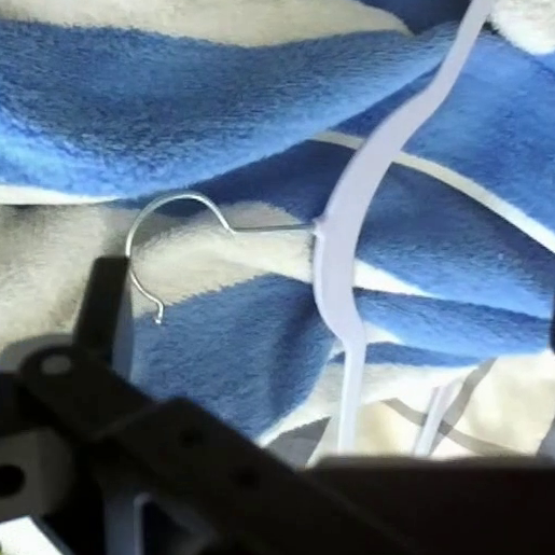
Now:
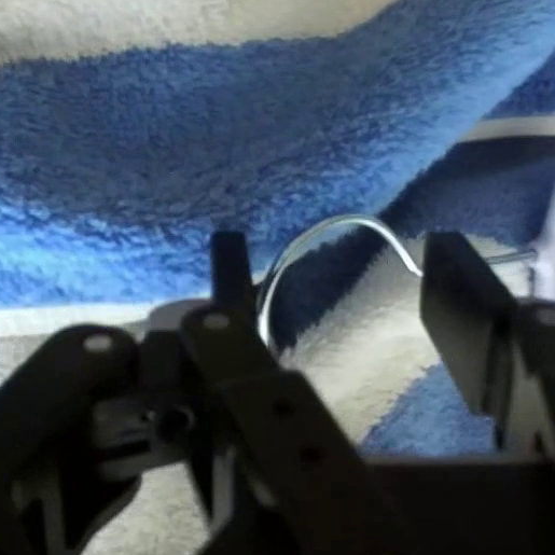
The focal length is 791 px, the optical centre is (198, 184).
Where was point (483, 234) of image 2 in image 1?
[287, 206]
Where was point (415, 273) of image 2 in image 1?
[230, 222]
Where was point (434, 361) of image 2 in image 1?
[230, 284]
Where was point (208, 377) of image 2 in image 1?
on the gripper
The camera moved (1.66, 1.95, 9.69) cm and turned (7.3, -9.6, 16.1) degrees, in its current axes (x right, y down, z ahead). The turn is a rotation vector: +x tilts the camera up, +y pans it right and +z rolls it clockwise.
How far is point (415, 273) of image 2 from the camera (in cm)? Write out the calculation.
Same point in image 1: (230, 222)
Lens distortion: small
Corrected for the turn = (230, 222) rotated by (-7.3, 9.6, -16.1) degrees = (389, 295)
Disparity in x = 389 − 415 = -26 px
Pixels from centre = 389 − 198 = 191 px
Depth = (focal length × move right − pixels from centre × move ahead) / disparity = (791 × 1.66 − 191 × 9.69) / (-26) = (1313.06 − 1850.79) / (-26) = -537.73 / (-26) = 20.7 cm
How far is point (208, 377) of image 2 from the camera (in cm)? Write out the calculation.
Same point in image 1: it moves with the camera, so can't triangulate
Depth by eye ≈ 10.9 cm
